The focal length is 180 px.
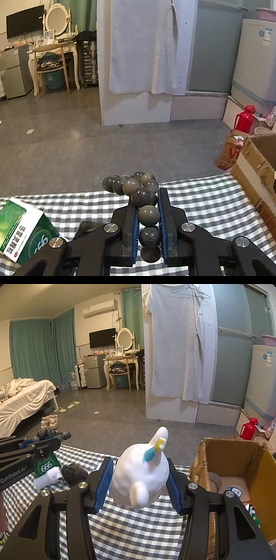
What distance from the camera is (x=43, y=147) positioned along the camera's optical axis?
128.3 cm

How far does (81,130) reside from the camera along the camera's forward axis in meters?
1.484

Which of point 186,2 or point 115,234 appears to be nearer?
point 115,234

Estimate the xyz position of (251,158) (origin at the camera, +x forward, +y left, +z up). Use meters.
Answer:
(0.305, -0.227, -0.038)

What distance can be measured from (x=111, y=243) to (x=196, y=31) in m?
1.547

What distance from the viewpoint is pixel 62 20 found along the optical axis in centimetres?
207.5

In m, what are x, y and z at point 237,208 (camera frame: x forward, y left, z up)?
(0.288, -0.193, -0.134)

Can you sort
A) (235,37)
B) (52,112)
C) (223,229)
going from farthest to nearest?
(52,112)
(235,37)
(223,229)

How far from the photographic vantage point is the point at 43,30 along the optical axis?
209.3 centimetres

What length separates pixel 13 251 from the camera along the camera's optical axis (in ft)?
0.504

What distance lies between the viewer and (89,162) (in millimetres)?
1160

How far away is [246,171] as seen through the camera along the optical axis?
1.039ft

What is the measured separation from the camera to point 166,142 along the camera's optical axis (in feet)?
4.393

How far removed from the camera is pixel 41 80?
237.2cm

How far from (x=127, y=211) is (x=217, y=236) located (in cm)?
24.5

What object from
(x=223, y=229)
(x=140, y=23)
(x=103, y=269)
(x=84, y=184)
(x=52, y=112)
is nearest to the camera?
(x=103, y=269)

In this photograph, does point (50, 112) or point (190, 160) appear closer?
point (190, 160)

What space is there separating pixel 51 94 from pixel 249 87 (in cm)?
240.6

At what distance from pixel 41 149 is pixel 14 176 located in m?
0.318

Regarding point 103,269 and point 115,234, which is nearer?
point 103,269

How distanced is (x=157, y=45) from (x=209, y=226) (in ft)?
4.036

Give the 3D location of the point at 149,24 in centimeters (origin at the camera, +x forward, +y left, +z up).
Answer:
(108.3, -7.4, 80.9)

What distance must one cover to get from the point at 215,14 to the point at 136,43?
0.741 metres
